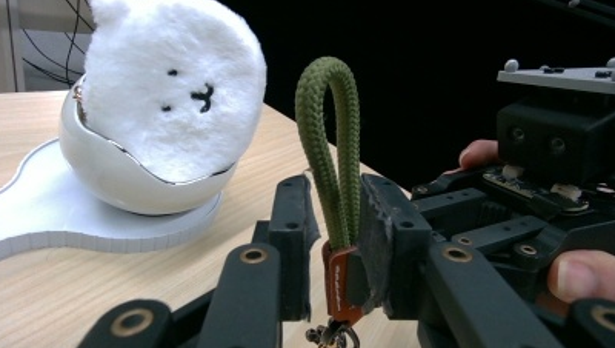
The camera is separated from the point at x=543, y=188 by 16.5 cm.
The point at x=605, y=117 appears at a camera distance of 15.0 cm.
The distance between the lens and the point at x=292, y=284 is 7.9 cm.
